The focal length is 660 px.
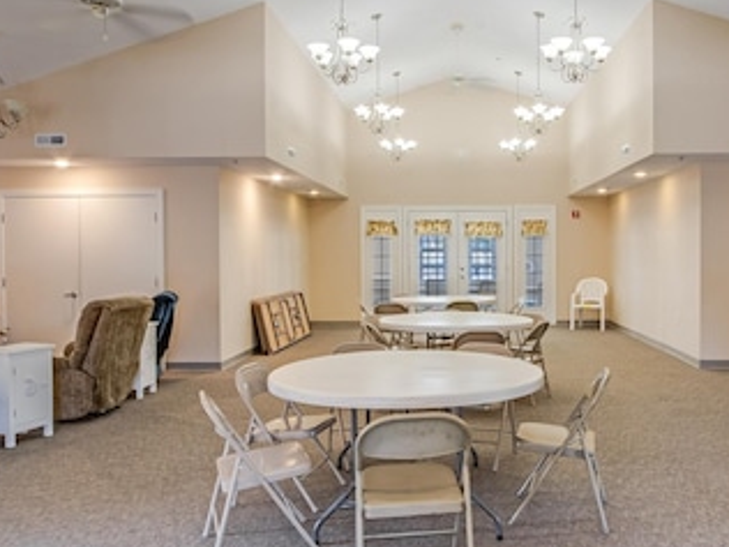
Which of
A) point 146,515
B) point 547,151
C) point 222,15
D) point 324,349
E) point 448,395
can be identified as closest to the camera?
point 448,395

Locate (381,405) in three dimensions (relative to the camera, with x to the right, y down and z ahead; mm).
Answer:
(91, 565, 2876)

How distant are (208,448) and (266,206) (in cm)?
547

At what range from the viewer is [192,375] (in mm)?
7956

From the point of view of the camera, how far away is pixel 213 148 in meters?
7.33

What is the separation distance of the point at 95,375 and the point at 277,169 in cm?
344

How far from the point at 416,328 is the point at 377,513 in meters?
3.04

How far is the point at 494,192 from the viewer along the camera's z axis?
39.8 ft

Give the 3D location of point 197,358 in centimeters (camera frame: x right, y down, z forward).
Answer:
(-191, 100, 820)

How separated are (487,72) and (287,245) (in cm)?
448

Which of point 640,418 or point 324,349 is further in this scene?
point 324,349

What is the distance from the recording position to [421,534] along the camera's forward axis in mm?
3189

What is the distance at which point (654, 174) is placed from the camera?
852 centimetres

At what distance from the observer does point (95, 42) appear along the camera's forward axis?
715 centimetres

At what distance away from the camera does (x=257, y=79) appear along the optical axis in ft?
23.7

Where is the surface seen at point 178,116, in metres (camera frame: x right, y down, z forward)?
(-1.92, -1.68, 7.38)

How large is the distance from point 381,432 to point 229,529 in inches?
56.8

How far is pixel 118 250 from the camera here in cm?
835

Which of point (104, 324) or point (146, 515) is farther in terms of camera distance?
point (104, 324)

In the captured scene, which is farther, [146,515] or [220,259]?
[220,259]

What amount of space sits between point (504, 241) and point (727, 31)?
19.9 feet

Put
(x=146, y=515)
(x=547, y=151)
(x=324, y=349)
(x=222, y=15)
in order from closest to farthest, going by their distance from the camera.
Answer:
1. (x=146, y=515)
2. (x=222, y=15)
3. (x=324, y=349)
4. (x=547, y=151)

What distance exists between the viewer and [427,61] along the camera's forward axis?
10.5 m
